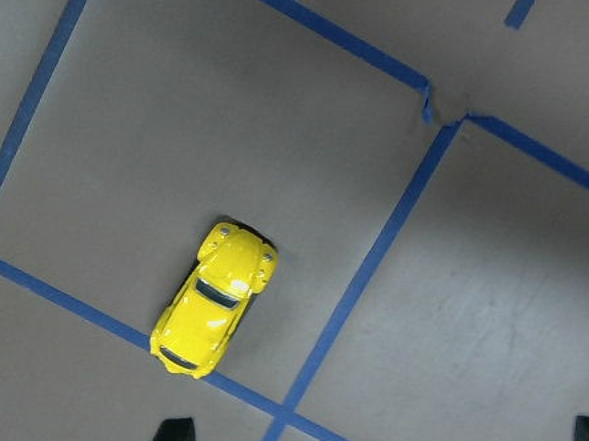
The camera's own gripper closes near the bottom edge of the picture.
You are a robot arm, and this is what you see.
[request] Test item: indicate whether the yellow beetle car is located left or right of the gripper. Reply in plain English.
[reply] Pretty sure it's left.
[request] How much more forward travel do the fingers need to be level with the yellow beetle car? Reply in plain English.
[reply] Something like 0.21 metres.
